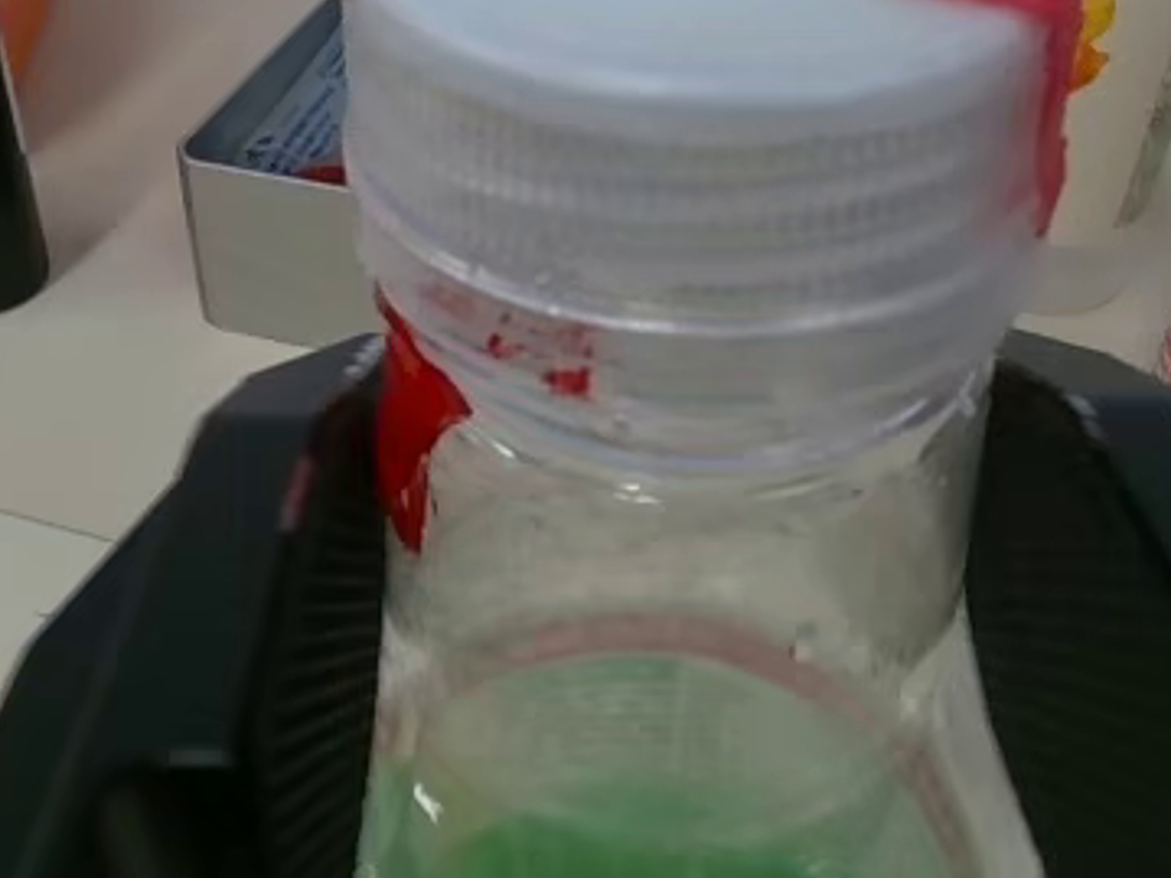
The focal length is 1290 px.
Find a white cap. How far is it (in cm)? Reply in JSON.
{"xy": [683, 158], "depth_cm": 6.2}
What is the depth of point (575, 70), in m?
0.062
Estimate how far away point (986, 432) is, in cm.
8.6
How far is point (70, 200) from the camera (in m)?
0.395
